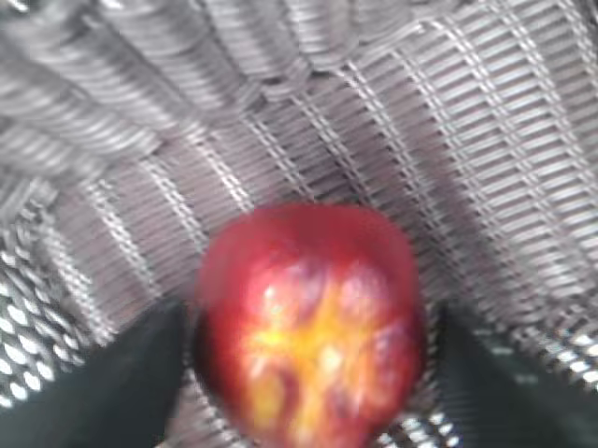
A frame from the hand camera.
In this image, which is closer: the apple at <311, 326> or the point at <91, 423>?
The point at <91, 423>.
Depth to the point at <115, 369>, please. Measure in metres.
Approx. 0.084 metres.
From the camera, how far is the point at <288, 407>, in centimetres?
Approx. 9.4 centimetres.
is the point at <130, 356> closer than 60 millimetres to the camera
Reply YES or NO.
NO.
